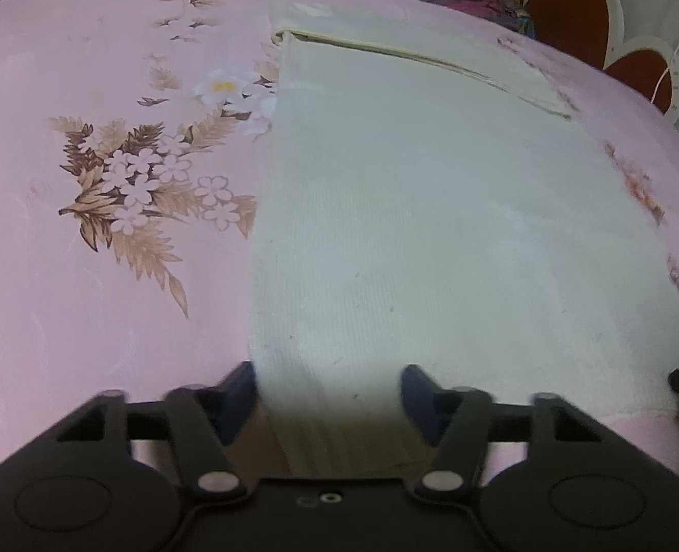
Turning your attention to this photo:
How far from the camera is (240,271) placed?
166mm

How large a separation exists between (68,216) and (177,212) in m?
0.063

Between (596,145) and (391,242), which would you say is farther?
(596,145)

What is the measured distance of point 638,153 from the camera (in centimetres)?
42.5

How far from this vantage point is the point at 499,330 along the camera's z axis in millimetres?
178

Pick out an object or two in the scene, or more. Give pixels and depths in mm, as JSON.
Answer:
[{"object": "pink floral bedsheet", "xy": [34, 294], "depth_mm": 134}]

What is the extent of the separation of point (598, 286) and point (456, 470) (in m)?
0.224

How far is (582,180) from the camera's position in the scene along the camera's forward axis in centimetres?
30.1

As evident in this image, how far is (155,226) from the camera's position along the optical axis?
170mm

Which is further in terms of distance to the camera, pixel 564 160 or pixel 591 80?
pixel 591 80

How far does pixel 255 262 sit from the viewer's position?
0.171 m

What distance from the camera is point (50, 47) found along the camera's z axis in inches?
10.29

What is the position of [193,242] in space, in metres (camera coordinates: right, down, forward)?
(-0.069, -0.016, 0.170)

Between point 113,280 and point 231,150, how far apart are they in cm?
10.7

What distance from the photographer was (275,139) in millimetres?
227

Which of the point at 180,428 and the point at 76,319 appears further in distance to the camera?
the point at 76,319

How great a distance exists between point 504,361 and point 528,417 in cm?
8.8

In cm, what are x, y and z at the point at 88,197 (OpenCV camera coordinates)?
(-13.6, -4.3, 17.1)
